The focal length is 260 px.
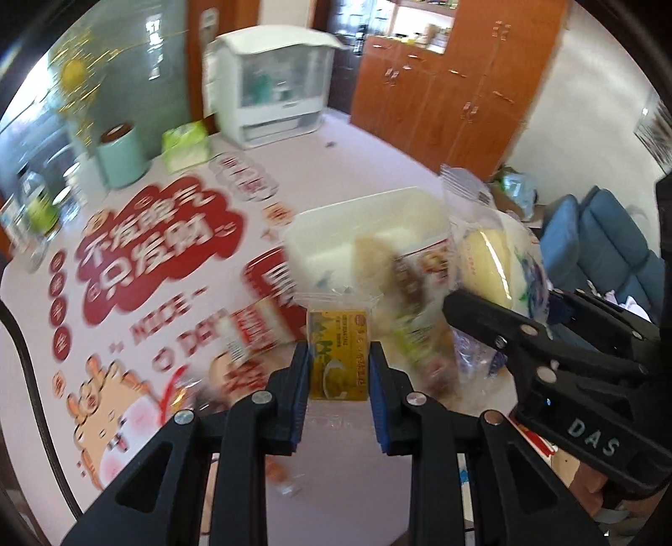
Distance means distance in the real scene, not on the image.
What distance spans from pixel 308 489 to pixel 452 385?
0.640 ft

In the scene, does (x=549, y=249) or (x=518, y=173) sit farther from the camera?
(x=518, y=173)

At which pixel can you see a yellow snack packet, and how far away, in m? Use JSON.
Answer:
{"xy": [339, 357], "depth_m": 0.110}

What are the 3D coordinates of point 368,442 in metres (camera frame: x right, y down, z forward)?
(0.038, 0.174, 0.244)

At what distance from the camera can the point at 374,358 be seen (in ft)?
0.34

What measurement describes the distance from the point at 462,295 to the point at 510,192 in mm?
1688

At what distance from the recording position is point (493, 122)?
3.884ft

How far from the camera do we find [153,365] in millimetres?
247

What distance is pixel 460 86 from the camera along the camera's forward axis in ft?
3.88

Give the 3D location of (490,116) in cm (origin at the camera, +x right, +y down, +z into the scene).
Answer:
(100.7, -108.5, 116.9)

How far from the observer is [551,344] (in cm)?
6.8

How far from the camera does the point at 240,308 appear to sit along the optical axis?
311 millimetres

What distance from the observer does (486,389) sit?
0.29m

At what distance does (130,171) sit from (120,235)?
0.611ft

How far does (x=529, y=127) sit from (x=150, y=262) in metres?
2.15

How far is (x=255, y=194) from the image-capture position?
17.09 inches

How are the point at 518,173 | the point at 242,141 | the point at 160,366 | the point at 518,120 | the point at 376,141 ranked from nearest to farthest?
the point at 160,366 → the point at 242,141 → the point at 376,141 → the point at 518,120 → the point at 518,173

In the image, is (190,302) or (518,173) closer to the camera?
(190,302)
